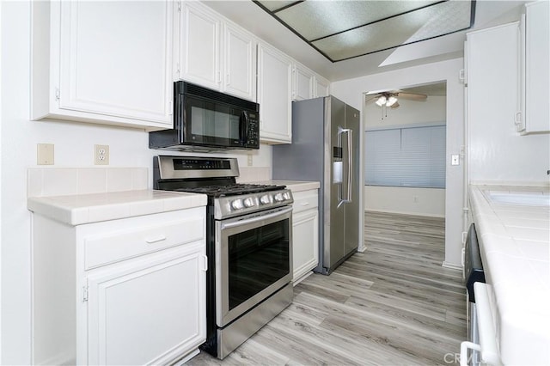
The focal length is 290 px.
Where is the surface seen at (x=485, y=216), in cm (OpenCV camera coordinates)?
(65, 11, 91)

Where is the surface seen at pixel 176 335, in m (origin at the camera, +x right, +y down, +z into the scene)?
(-0.50, 0.78, 1.49)

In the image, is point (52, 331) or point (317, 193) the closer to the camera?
point (52, 331)

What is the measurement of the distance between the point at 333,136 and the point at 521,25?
1.60 meters

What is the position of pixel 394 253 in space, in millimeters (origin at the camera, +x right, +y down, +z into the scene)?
(1496, 874, 3658)

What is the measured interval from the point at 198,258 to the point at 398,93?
4407 mm

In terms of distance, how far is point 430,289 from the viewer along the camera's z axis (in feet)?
8.39

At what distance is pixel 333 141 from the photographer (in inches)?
112

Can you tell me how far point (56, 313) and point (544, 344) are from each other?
1659mm

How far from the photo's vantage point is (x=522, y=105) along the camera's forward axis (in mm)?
2211

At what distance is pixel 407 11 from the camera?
7.02ft

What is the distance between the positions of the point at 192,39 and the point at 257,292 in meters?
1.69

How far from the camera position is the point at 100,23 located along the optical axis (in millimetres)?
1446

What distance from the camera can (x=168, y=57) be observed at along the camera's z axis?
1770mm

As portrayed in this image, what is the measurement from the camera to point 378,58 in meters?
3.05

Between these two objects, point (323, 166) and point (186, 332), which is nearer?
point (186, 332)

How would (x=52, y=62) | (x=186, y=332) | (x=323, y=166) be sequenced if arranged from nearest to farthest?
(x=52, y=62) < (x=186, y=332) < (x=323, y=166)

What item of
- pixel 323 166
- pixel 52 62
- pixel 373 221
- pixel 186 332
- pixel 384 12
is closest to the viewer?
pixel 52 62

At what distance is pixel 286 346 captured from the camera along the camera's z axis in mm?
1739

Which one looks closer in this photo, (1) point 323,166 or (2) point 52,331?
(2) point 52,331

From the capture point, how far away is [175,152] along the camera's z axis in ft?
7.11

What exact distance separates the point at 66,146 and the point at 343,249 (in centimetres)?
261

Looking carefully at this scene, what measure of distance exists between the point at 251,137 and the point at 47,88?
4.33ft
